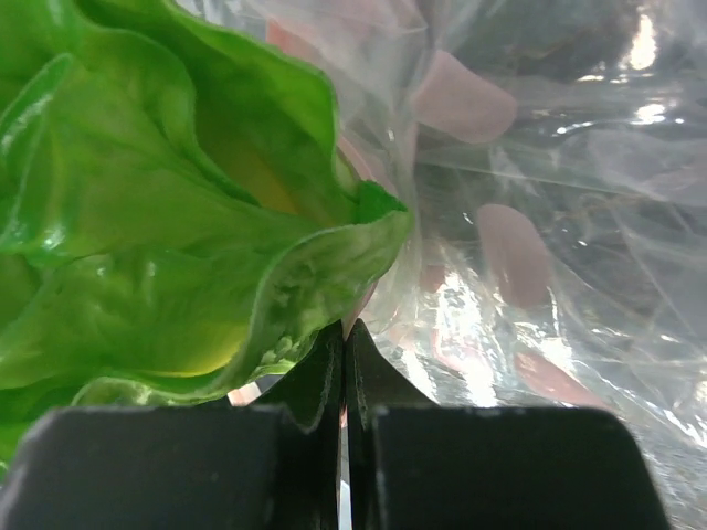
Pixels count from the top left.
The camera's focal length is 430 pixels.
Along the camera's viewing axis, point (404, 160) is six inches out.
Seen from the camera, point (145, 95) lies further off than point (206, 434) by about four inches.
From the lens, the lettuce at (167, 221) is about five inches away.
